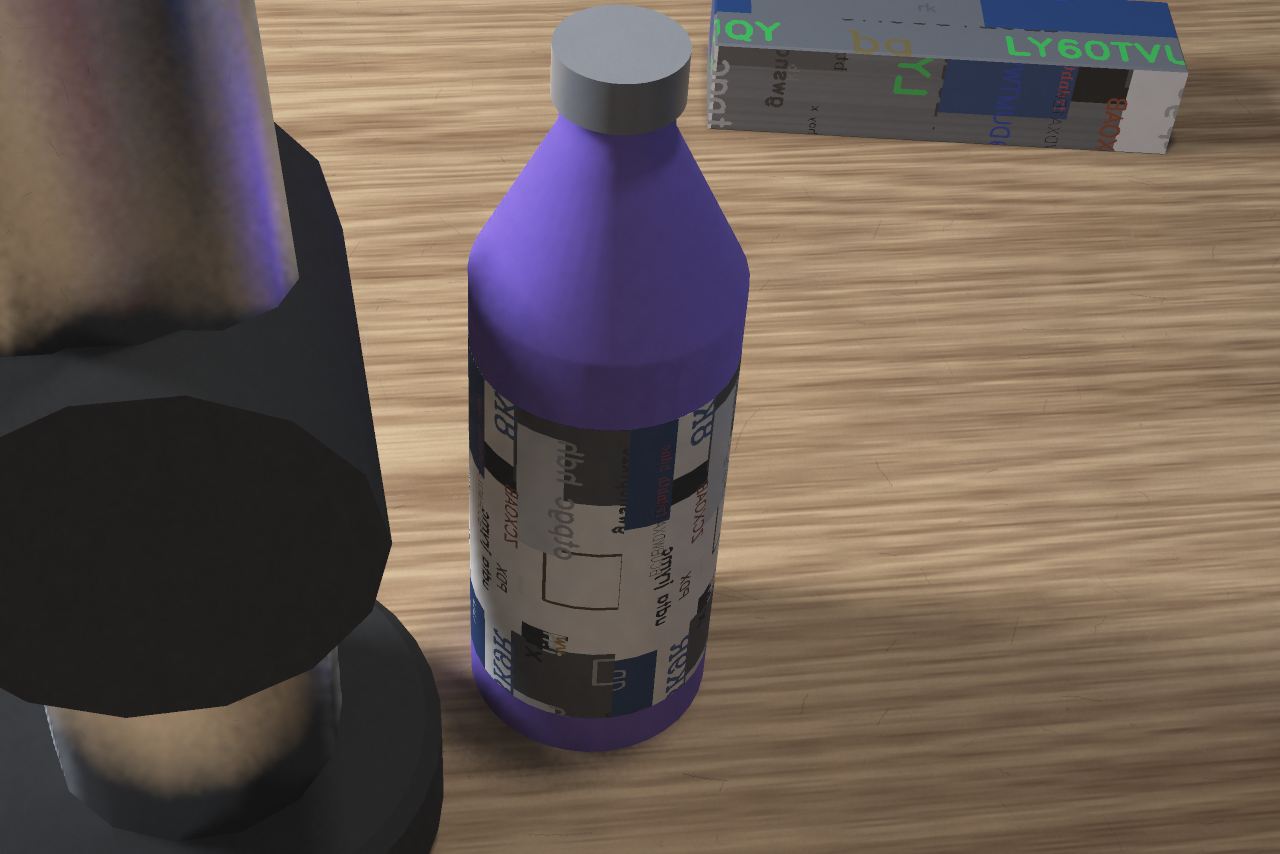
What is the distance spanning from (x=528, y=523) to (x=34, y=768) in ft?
0.445

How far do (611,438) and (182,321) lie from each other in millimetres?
122

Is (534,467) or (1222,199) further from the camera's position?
(1222,199)

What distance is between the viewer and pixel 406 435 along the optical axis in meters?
0.632

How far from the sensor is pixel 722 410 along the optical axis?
0.481 metres

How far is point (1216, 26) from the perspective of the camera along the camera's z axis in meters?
0.827

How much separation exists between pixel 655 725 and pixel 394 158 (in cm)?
27.4

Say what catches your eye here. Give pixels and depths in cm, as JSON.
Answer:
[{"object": "bottle", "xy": [601, 400], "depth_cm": 45.6}]

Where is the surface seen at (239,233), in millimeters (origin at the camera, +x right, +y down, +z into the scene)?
(-75, -36, 374)

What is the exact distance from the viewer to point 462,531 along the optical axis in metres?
0.605

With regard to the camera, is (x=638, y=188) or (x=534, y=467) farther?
(x=534, y=467)

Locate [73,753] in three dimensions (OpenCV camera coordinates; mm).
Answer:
(-133, 77, 472)

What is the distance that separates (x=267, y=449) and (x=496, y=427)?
108 mm

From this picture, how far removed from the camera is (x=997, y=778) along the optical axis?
550mm

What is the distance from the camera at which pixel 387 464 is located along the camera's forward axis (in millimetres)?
623

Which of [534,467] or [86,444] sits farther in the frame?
[534,467]

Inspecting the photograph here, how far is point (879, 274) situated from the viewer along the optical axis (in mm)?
701

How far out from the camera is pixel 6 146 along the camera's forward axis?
0.336 metres
